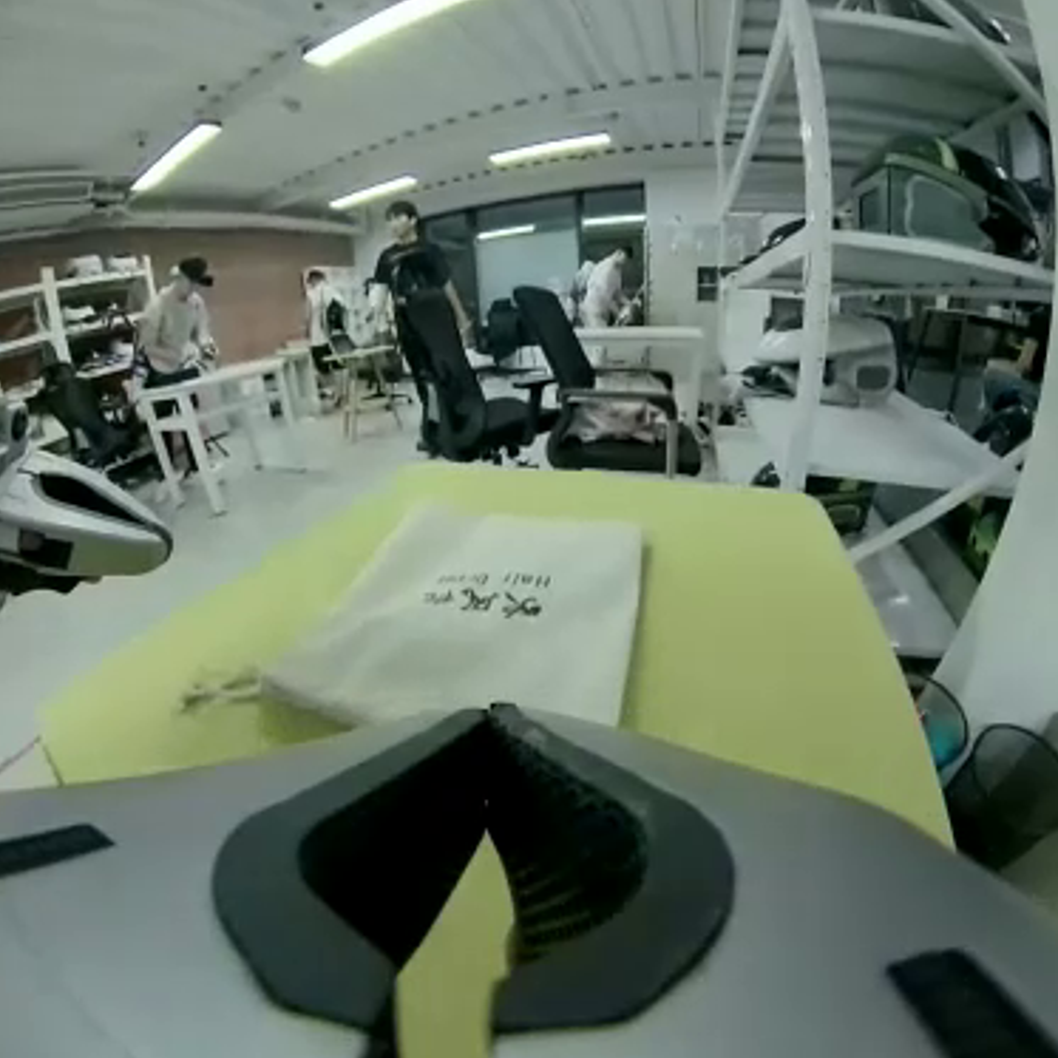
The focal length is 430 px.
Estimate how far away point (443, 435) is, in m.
1.747
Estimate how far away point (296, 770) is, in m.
0.068
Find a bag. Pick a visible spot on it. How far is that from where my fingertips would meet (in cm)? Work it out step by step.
Where the fingertips would meet: pixel (464, 701), depth: about 10.7 cm
Bag: pixel (472, 605), depth: about 34.6 cm
Ahead = object depth - fingertip depth = 34.6 - 10.7 = 23.9 cm
Right of the fingertips: about -0.8 cm
Down from the fingertips: about 3.4 cm
Straight-line distance = sqrt(ahead^2 + right^2 + down^2) = sqrt(23.9^2 + (-0.8)^2 + 3.4^2) = 24.2 cm
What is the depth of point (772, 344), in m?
1.124
